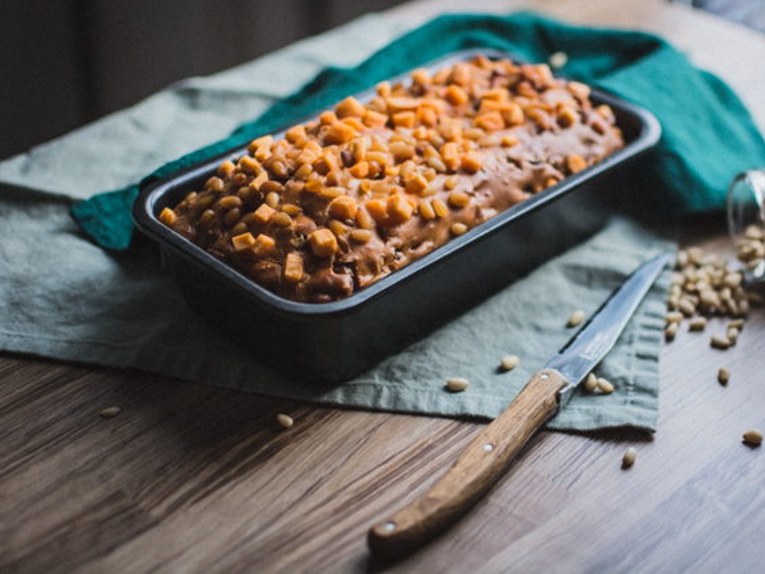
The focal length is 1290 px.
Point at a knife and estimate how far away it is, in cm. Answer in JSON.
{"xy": [514, 422], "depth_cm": 56.3}
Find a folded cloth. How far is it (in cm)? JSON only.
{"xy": [593, 63], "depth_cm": 80.5}
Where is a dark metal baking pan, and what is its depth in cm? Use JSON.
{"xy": [402, 291], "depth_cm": 58.7}
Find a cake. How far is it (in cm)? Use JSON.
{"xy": [395, 174], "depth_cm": 62.5}
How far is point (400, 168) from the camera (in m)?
0.63
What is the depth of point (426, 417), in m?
0.59
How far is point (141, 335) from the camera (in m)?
0.61
